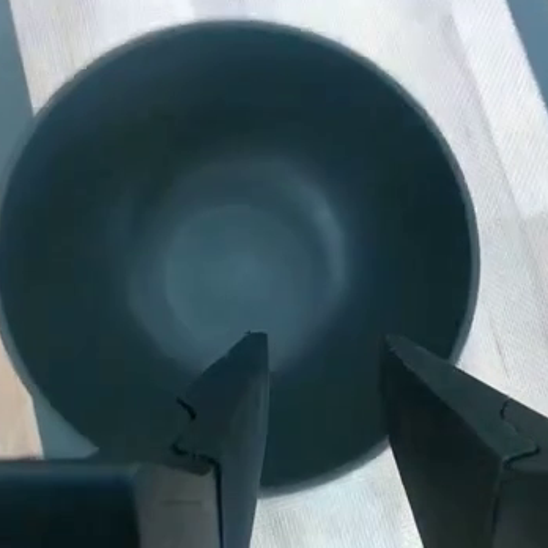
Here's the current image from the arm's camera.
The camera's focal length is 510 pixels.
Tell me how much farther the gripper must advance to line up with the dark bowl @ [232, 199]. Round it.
About 11 cm
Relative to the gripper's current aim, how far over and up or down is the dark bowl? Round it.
Left 3 cm / up 1 cm
